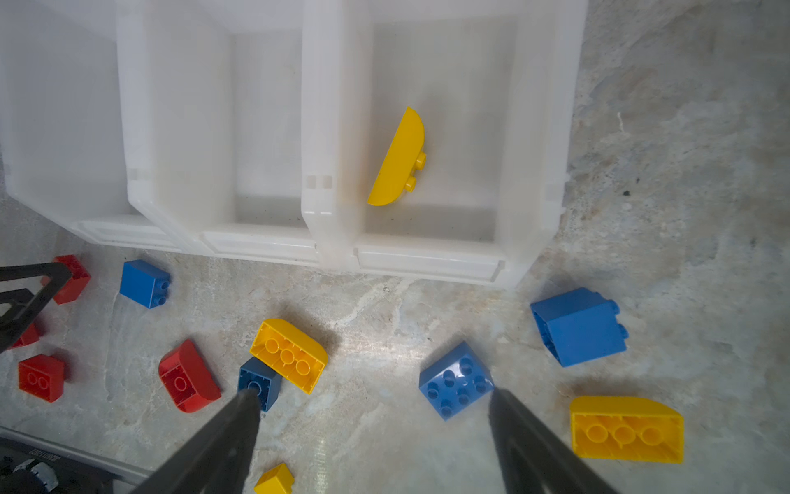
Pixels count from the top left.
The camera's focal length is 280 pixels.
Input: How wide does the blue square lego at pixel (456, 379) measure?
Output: 50 millimeters
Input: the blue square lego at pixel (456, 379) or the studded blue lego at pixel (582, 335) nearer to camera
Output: the studded blue lego
